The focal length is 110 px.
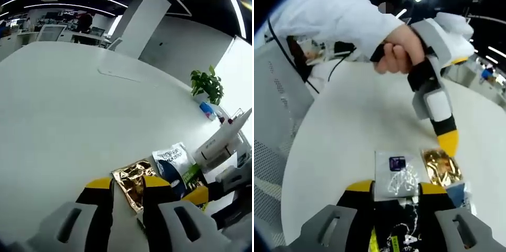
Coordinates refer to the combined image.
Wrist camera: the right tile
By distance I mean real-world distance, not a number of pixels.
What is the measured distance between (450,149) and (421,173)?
52mm

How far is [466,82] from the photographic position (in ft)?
6.614

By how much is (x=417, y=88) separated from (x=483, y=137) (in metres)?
0.259

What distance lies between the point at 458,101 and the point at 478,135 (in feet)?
0.490

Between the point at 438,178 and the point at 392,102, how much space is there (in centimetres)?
17.2

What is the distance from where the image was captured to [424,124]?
19.9 centimetres

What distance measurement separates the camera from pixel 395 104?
22.9 centimetres

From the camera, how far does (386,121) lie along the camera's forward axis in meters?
0.193

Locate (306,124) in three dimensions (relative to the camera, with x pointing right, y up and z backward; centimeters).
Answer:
(-13.4, 0.4, -16.7)

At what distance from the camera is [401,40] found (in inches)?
3.74

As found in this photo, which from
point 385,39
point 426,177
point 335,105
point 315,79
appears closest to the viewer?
point 385,39

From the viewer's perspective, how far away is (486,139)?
0.196m

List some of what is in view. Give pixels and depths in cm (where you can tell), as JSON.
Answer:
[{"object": "silver sachet", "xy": [395, 176], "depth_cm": 13.0}, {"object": "black packet", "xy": [400, 231]}, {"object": "white sleeve", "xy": [327, 21]}, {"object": "gold sachet", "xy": [442, 168], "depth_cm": 13.9}]

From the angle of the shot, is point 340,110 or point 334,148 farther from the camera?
point 340,110

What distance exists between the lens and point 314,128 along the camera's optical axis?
0.539 feet

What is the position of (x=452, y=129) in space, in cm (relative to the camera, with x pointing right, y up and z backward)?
(8.3, -0.3, -10.9)

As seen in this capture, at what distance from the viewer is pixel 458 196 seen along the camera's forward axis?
103 millimetres

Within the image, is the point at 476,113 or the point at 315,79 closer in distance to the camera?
the point at 476,113
